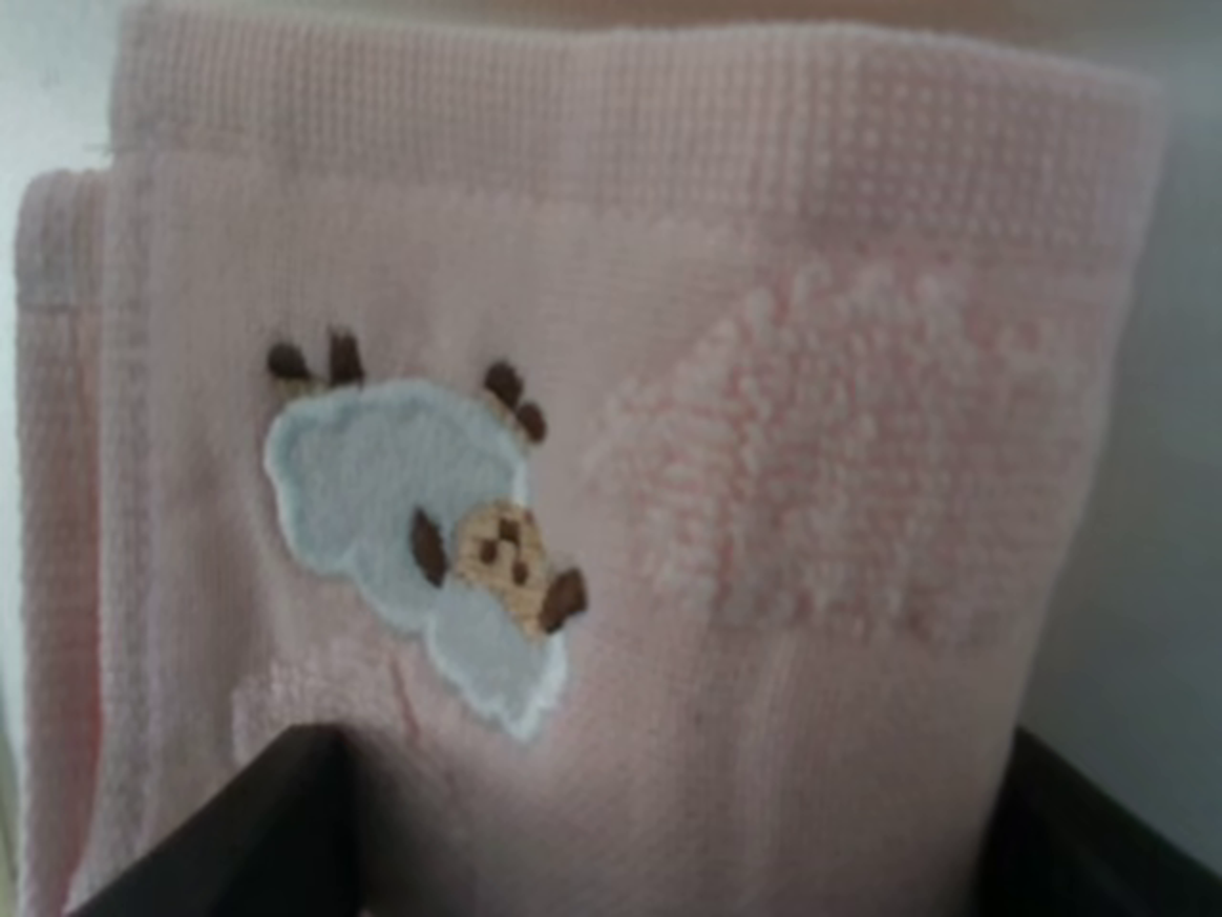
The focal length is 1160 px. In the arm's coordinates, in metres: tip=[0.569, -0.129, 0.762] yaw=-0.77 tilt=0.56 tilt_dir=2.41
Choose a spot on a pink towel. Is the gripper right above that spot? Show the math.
Pink towel: pixel (592, 419)
Going straight down, the gripper lands at: (639, 753)
Offset right in the picture: about 0.002 m
Offset up in the picture: about 0.042 m
Picture right, in the arm's axes = (cos(yaw), sin(yaw)) = (cos(-0.77), sin(-0.77)) = (0.718, -0.696)
Picture up, in the arm's axes = (-sin(yaw), cos(yaw)) = (0.696, 0.718)
Move = offset right * picture right + offset up * picture up = 0.002 * (0.718, -0.696) + 0.042 * (0.696, 0.718) = (0.031, 0.029) m
New position = tip + move = (0.569, -0.129) + (0.031, 0.029) = (0.600, -0.100) m
Length of the move = sqrt(0.031^2 + 0.029^2) = 0.042 m
Lined up (within 0.02 m)? 0.042 >= 0.02, so no
